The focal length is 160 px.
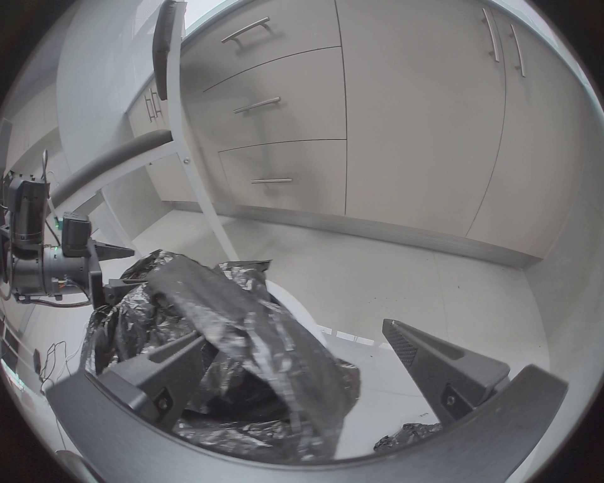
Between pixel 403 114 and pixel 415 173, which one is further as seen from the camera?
pixel 415 173

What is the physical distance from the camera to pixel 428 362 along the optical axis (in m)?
0.047

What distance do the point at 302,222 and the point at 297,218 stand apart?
0.083 feet

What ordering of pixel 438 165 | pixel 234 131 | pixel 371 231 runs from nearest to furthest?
pixel 438 165
pixel 234 131
pixel 371 231

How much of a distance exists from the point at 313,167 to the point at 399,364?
52.2 centimetres

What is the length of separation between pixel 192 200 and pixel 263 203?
48.0cm

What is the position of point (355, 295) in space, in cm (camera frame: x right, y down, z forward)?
(13.8, 14.0, 40.6)

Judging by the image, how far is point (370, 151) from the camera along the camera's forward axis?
34.4 cm

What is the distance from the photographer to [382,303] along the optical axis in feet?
1.231

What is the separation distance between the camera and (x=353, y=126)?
1.058ft

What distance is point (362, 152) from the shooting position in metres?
0.353

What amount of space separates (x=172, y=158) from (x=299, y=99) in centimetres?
69.1

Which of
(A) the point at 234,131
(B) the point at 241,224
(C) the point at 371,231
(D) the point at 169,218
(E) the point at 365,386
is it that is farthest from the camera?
(D) the point at 169,218

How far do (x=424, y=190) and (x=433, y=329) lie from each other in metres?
0.342

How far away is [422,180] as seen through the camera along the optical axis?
1.084 ft

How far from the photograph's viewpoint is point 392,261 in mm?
475

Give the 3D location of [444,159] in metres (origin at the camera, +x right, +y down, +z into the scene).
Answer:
(0.327, -0.189, 0.275)

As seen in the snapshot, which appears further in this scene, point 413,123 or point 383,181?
point 383,181

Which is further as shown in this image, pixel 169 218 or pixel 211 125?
pixel 169 218

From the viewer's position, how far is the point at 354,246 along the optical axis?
0.547 m

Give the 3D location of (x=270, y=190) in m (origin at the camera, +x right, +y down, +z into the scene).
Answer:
(-0.110, -0.174, 0.538)

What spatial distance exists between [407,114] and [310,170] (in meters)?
0.282

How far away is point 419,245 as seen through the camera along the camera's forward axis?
1.639 ft
